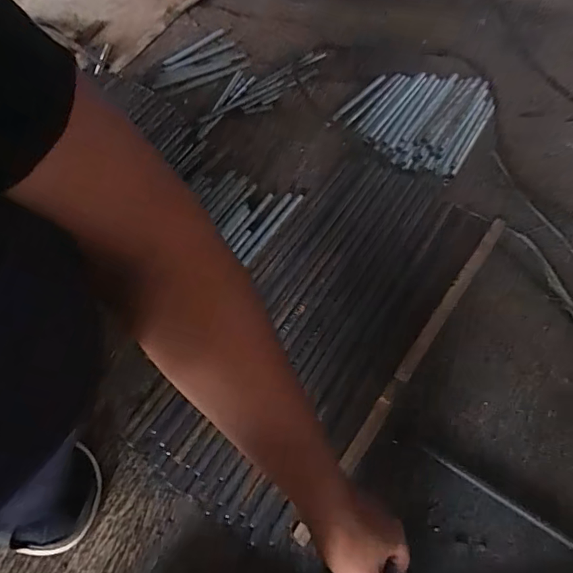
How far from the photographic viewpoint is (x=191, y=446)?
1.630ft

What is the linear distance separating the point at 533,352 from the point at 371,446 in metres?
0.247

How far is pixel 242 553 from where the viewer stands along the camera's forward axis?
0.461m

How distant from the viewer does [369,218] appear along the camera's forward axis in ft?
2.193

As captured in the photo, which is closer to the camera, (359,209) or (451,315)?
(451,315)

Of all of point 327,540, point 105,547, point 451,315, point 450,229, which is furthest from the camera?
point 450,229

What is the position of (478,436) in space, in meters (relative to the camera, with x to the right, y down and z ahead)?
(0.218, 0.170, 0.530)

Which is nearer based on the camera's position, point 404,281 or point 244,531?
point 244,531

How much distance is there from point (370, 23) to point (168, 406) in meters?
0.885

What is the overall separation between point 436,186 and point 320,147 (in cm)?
19.5

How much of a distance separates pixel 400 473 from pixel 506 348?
8.42 inches

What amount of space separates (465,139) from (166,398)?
0.595 meters

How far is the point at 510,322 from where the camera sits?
60.5cm

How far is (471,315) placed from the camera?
0.607 m

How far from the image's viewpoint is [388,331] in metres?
0.578

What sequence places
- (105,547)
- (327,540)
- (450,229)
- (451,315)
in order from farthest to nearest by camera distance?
(450,229) > (451,315) > (105,547) > (327,540)

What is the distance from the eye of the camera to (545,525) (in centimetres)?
48.0

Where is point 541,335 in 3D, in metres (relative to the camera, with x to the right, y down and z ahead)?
(0.326, 0.063, 0.597)

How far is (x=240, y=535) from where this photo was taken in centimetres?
46.6

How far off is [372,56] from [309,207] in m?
0.521

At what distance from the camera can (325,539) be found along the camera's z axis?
1.147 ft

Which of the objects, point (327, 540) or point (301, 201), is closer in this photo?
point (327, 540)

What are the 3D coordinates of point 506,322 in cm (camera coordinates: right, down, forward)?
(28.6, 4.7, 60.5)
